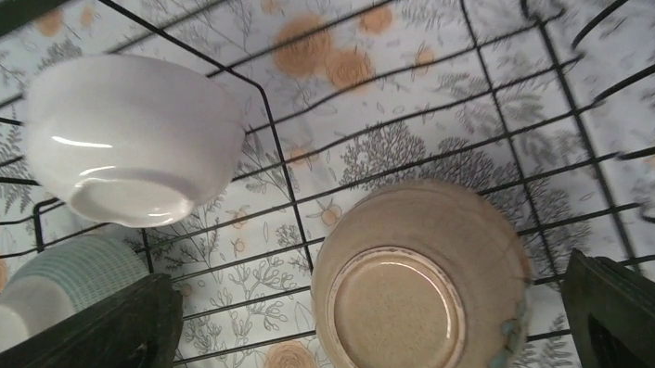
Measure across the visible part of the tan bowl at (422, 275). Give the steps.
Actual size ≈ 10.1 cm
Edges: (313, 275), (530, 275)
Apparent size = 530 - 313 = 217 px
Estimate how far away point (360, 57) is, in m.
0.27
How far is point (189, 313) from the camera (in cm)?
28.8
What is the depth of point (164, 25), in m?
0.32
